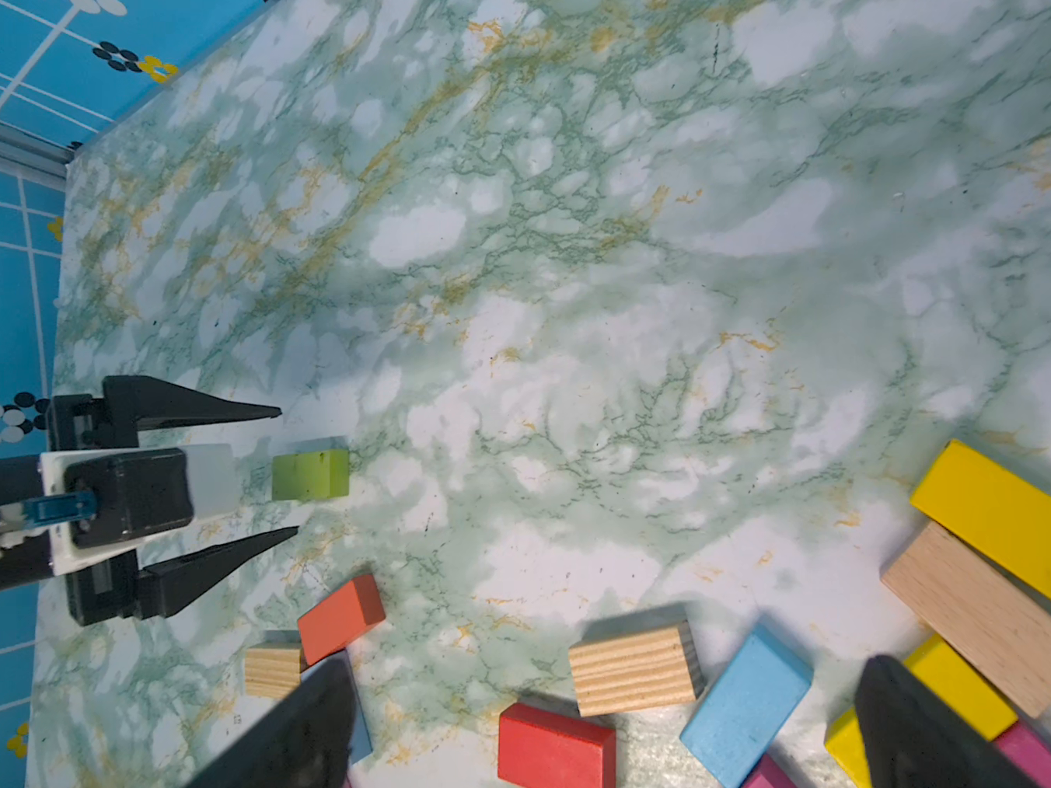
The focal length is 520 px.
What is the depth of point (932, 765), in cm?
7.4
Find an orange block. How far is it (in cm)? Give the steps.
Position in the image: (348, 612)
Edges: (302, 646), (378, 592)
Apparent size = √((378 − 302)² + (646 − 592)²) = 93 px
Real size ≈ 6.0 cm
Depth = focal length × real size ÷ apparent size = 520 × 6.0 ÷ 93 = 33.5 cm
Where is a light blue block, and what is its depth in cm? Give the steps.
Position in the image: (762, 684)
Edges: (705, 766), (789, 649)
Apparent size = √((789 − 705)² + (766 − 649)²) = 144 px
Real size ≈ 5.8 cm
Depth = focal length × real size ÷ apparent size = 520 × 5.8 ÷ 144 = 20.9 cm
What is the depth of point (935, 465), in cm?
19.3
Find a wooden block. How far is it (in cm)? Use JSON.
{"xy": [1011, 522], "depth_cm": 18.2}
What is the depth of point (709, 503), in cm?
24.0
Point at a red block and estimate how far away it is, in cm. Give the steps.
Position in the image: (556, 752)
Edges: (499, 740), (615, 774)
Apparent size = √((615 − 499)² + (774 − 740)²) = 121 px
Real size ≈ 5.8 cm
Depth = focal length × real size ÷ apparent size = 520 × 5.8 ÷ 121 = 24.9 cm
